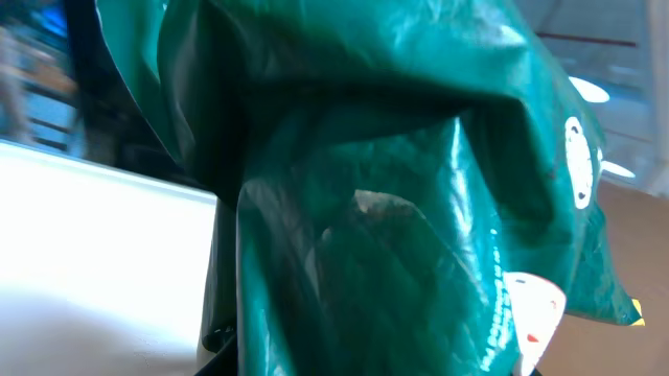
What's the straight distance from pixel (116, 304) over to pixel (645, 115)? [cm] About 142.9 centimeters apart.
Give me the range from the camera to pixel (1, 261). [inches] That's 13.9 inches.
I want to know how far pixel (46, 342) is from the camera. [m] Close to 0.379 meters.
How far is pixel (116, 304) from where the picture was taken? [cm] Depth: 41.5 centimeters.
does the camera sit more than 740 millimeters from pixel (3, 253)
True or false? False.
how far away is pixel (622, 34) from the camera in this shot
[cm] Approximately 91.8 centimeters.
